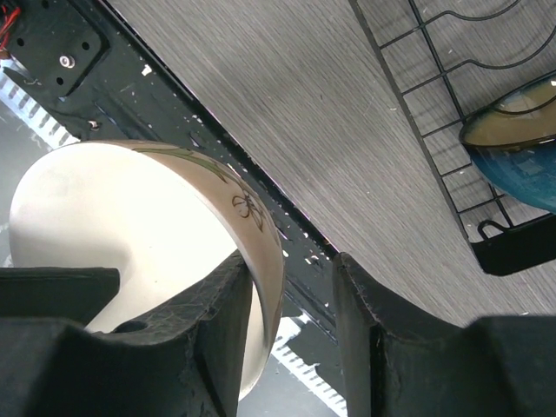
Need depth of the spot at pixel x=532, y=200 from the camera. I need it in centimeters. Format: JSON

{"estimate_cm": 20.0}

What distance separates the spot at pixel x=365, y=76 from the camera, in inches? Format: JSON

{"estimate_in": 11.3}

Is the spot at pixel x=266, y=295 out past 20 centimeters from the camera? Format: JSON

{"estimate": false}

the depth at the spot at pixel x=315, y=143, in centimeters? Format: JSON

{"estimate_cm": 31.4}

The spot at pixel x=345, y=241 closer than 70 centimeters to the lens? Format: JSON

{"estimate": true}

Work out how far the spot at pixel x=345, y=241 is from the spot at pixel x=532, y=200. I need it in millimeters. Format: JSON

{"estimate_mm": 168}

